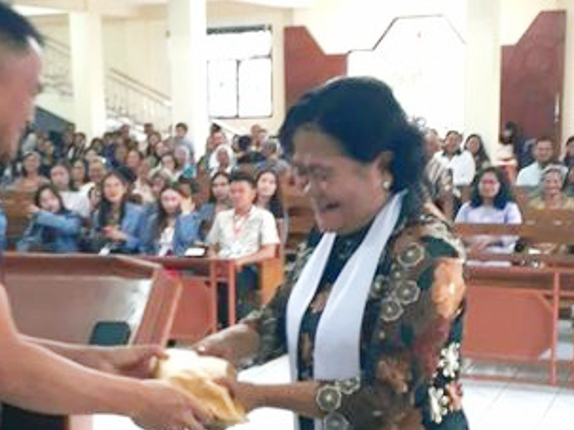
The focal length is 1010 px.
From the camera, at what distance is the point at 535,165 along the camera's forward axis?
32.1ft

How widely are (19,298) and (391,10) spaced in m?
15.6

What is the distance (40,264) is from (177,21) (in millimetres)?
9968

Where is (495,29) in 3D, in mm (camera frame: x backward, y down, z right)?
(-11265, -2037, 2281)

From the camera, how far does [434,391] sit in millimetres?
1714

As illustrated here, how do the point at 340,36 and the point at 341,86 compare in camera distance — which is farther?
the point at 340,36

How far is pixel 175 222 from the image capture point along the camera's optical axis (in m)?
6.69

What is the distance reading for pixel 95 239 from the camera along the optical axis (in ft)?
22.1

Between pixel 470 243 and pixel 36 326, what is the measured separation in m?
4.26

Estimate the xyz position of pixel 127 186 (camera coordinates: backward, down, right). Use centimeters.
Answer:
(-754, -21, -120)

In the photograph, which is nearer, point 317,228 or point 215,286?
point 317,228

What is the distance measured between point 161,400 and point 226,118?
55.5 feet

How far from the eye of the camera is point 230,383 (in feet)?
5.83

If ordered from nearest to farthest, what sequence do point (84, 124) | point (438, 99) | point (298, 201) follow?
1. point (298, 201)
2. point (84, 124)
3. point (438, 99)

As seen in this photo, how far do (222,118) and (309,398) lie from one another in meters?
17.0

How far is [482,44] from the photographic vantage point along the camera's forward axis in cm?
1128

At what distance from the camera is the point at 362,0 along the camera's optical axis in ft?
57.7

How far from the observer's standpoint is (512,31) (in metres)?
16.6

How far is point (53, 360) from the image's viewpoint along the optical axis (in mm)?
1510

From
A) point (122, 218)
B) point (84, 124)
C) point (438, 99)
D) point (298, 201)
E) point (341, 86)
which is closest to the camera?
point (341, 86)

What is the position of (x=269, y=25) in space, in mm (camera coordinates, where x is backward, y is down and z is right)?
(-17871, -3343, -307)

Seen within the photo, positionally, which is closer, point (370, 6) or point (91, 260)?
point (91, 260)

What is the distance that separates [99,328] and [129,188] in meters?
5.38
